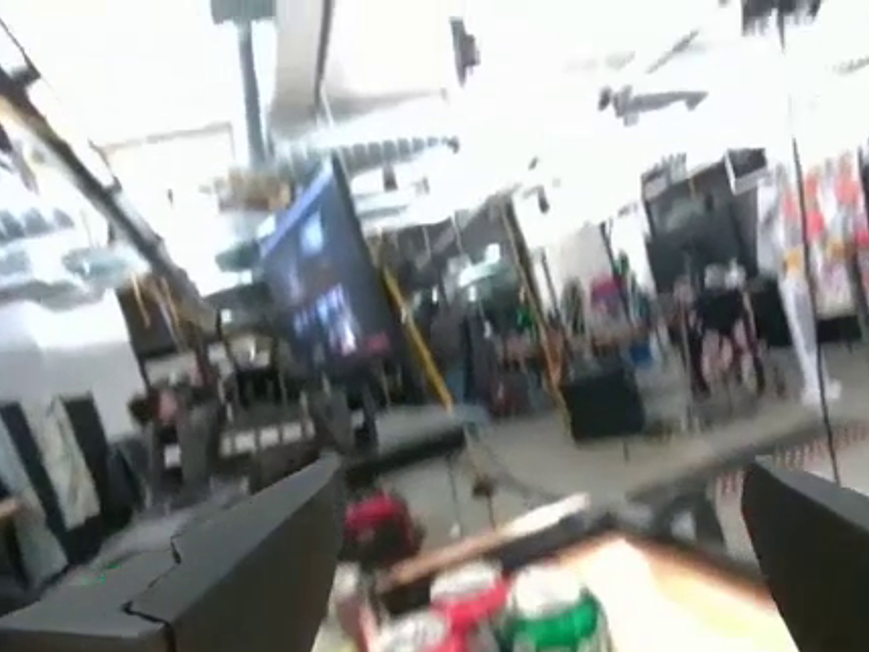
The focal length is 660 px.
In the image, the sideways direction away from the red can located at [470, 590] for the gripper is right.
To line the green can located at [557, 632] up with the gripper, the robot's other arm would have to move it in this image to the left.
